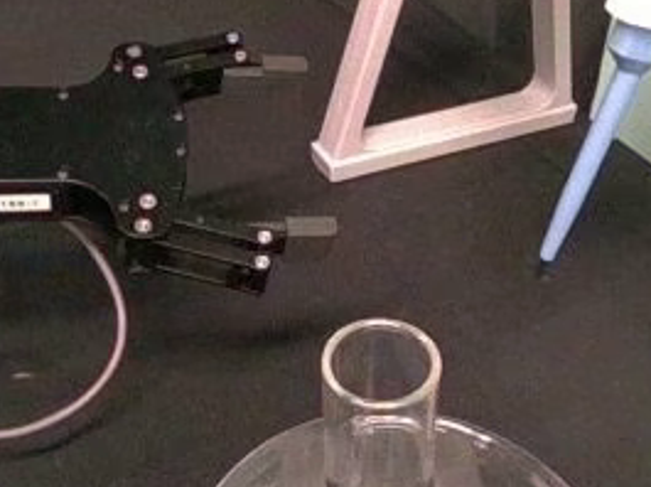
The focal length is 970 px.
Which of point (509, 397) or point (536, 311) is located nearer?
point (509, 397)

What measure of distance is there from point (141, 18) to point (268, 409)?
0.37m

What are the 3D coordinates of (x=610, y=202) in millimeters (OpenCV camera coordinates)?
(154, -23, 528)

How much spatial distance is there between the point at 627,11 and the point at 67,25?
454mm

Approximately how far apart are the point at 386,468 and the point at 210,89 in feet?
0.86

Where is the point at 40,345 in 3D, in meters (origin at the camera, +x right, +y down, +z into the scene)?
(-0.125, 0.044, 0.426)

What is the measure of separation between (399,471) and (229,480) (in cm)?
7.5

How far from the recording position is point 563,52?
56.3cm

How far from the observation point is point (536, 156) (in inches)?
22.09

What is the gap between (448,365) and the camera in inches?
17.05

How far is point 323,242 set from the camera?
1.167 ft

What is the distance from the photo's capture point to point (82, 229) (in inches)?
14.81

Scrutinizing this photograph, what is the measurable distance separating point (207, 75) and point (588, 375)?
210 mm

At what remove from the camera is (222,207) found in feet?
1.68

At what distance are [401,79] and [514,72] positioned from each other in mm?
77

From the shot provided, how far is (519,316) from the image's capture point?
18.06 inches

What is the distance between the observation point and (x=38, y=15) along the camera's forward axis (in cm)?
67.8

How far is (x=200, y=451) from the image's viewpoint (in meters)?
0.39

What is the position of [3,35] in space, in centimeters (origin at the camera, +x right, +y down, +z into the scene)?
(-22.2, -14.4, 65.4)
